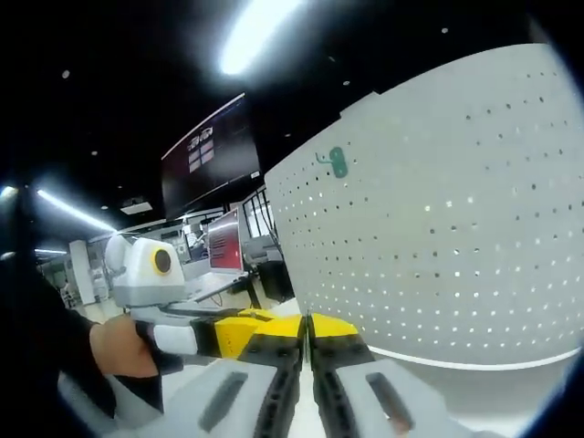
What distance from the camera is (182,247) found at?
4880 millimetres

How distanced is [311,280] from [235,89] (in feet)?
8.417

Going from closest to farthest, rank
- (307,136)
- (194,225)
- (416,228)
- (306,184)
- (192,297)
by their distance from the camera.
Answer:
(416,228)
(306,184)
(192,297)
(307,136)
(194,225)

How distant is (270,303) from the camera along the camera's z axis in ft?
8.575

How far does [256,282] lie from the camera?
3.521 metres

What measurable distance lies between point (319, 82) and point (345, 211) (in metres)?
2.650

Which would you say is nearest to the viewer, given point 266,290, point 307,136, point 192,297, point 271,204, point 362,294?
point 362,294

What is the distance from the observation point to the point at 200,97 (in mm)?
1818

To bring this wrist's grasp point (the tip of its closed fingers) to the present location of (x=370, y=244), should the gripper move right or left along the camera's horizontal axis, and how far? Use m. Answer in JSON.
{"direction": "right", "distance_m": 0.078}

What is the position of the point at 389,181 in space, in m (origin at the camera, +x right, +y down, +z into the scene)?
(0.099, -0.050, 0.203)

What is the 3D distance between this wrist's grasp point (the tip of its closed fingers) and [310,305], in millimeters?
286

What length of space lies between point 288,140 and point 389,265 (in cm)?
375.6

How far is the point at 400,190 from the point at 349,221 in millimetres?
88

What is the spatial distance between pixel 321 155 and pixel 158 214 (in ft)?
20.808

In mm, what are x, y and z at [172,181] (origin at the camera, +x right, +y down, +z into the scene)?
(-615, -203, 742)

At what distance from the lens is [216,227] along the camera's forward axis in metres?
0.827

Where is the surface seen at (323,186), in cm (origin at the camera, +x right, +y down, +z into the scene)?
(3.1, -5.7, 28.9)

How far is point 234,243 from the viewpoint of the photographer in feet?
2.273

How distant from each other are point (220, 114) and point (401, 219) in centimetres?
73.8

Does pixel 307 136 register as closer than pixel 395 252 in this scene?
No

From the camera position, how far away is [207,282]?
67.9 cm

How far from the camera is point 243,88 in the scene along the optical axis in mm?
1947

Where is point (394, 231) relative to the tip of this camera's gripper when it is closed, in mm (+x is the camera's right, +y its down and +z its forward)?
(97, -47, 84)

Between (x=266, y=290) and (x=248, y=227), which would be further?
(x=248, y=227)

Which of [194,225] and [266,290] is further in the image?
[194,225]

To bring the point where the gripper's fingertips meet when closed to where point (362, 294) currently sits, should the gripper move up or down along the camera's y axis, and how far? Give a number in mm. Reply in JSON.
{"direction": "down", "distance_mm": 51}

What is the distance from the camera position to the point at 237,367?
0.166ft
